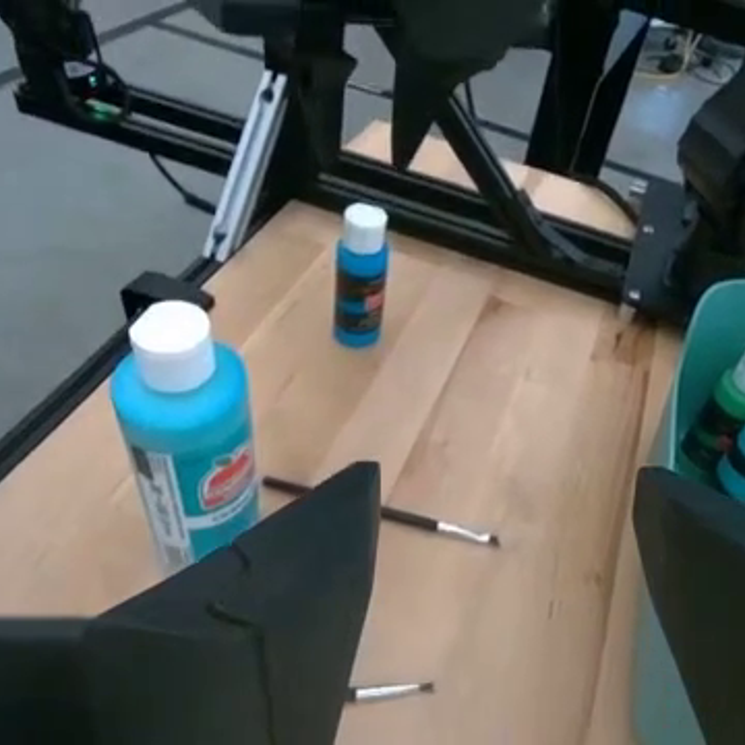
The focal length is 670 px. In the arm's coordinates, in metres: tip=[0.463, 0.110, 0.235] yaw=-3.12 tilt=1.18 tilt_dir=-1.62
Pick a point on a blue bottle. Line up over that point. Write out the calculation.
Blue bottle: pixel (181, 379)
Spot straight below the gripper: below the picture
Offset right in the picture ≈ -0.097 m
Offset up in the picture ≈ 0.108 m
Picture right, in the arm's axes = (cos(yaw), sin(yaw)) = (cos(-3.12), sin(-3.12)) = (-1.000, -0.022)
Picture up, in the arm's axes = (-sin(yaw), cos(yaw)) = (0.022, -1.000)
Move = offset right × picture right + offset up × picture up = -0.097 × (-1.000, -0.022) + 0.108 × (0.022, -1.000) = (0.099, -0.106) m
New position = tip + move = (0.463, 0.110) + (0.099, -0.106) = (0.562, 0.004) m
Length of the move = √(0.099² + (-0.106)²) = 0.145 m
Lined up before moving (within 0.02 m)? 0.145 ≥ 0.02, so no
